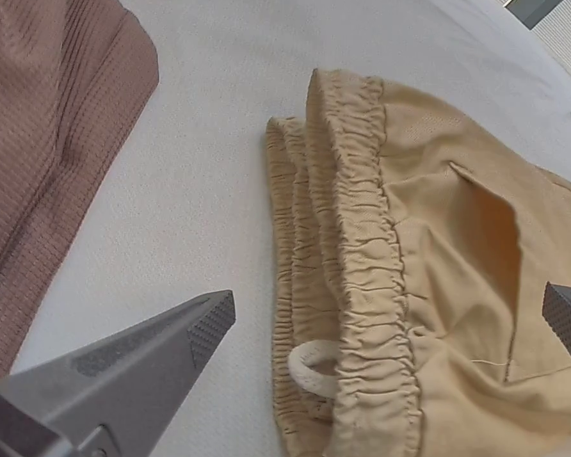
What's the depth of pixel (299, 112) in this frame, in cm? Answer: It's 18.2 centimetres away.
Depth check: which is nearer the camera, pixel (420, 186) or pixel (395, 322)? Answer: That's pixel (395, 322).
how far apart pixel (420, 186) and pixel (377, 198)
Give it in cm. Answer: They're about 3.3 centimetres apart.
What's the camera's distance to pixel (399, 340), in cm? Answer: The depth is 10.2 centimetres.
From the camera's point of view, is pixel (377, 198) more than 10 centimetres away? Answer: yes
How far off is pixel (477, 301) from pixel (299, 112), in cm? Answer: Somewhere around 13.4 centimetres.
How long would a straight line from pixel (399, 340) to pixel (220, 397) be, in cm? Answer: Close to 6.4 centimetres.
